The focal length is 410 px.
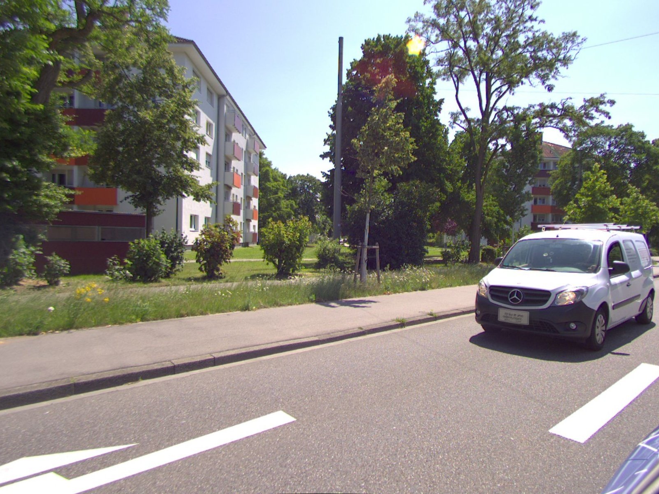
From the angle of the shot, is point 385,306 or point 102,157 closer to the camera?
point 385,306

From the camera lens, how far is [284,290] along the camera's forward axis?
928 cm

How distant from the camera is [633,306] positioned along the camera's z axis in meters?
7.07

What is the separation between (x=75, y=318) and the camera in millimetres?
6403

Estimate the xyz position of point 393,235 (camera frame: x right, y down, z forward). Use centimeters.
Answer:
(277, -49, 1773)

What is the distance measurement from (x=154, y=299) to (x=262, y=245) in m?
6.74

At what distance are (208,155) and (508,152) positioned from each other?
2561 centimetres

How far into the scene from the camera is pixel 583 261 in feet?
22.4

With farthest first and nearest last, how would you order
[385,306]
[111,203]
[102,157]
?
[111,203], [102,157], [385,306]

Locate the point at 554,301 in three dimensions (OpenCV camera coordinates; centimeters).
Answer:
(317, 73, 581)

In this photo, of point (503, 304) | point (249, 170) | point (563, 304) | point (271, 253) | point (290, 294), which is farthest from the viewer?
point (249, 170)

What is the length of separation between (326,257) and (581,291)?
1062 centimetres

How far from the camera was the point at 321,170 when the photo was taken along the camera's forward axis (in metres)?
26.1

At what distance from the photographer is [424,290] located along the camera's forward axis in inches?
458

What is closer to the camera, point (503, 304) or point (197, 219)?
point (503, 304)

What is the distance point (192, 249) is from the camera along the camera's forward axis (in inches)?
528

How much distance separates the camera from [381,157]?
1105 cm

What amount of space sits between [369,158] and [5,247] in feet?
32.9

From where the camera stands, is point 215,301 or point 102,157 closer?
point 215,301

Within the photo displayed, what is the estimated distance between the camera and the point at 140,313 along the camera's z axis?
6.98m

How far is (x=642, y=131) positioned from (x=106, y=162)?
1830 inches

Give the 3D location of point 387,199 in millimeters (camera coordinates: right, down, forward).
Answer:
(2695, -2159, 19033)

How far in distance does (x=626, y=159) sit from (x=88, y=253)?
4869 centimetres
